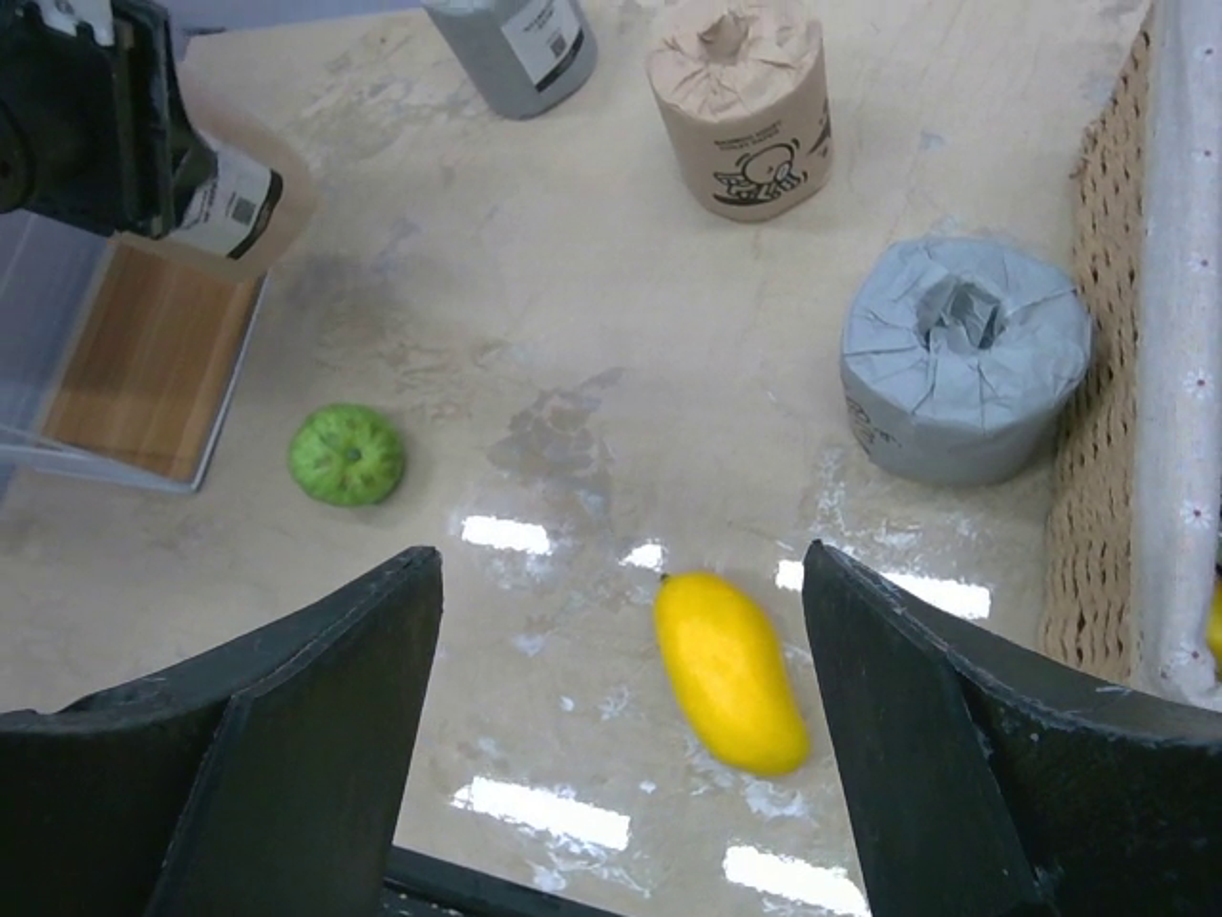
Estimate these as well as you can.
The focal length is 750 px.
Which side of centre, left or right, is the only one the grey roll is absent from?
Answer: left
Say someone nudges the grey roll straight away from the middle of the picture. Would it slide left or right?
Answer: right
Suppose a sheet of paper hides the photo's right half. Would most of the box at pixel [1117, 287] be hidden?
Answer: yes
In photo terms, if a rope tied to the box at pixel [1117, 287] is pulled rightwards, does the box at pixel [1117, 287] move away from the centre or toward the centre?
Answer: away from the centre
